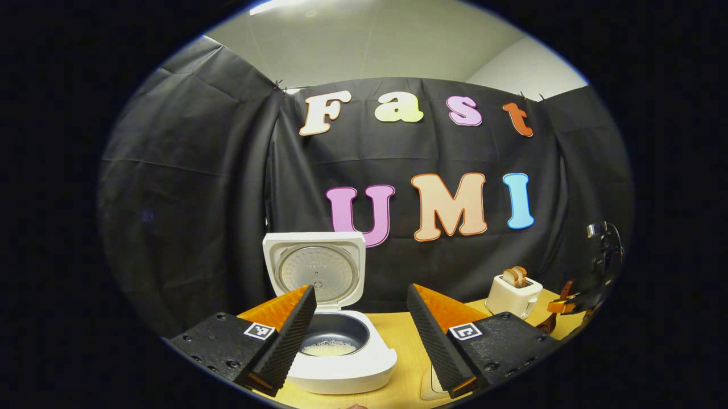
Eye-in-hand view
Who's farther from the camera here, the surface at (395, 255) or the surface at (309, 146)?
surface at (309, 146)
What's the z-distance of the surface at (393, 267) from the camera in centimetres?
71.5
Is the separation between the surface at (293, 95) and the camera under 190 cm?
Yes
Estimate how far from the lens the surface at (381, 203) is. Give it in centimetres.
72.0
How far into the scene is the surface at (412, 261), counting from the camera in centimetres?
70.0
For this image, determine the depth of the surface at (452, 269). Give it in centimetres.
66.9
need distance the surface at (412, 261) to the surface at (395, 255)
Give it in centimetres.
7.6
